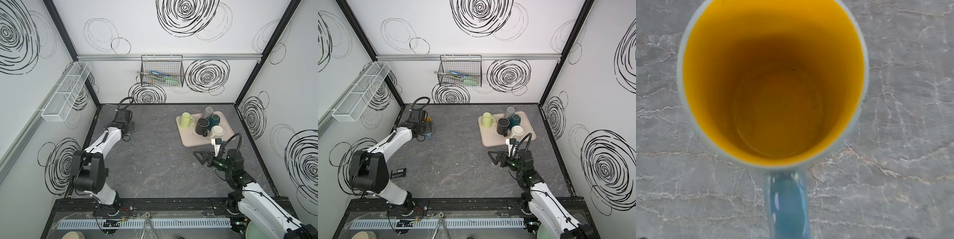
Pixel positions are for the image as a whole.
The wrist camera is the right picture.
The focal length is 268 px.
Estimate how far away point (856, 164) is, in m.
0.220
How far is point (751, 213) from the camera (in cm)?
21.4
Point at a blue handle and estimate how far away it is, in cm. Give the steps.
Pixel: (788, 218)
Edges: (767, 219), (808, 214)
Apparent span = √((808 − 767)² + (219 − 214)²) = 41 px
True span ≈ 1.8 cm
Distance = focal length × true span ÷ apparent span = 268 × 1.8 ÷ 41 = 11.8 cm
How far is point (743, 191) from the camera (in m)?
0.217
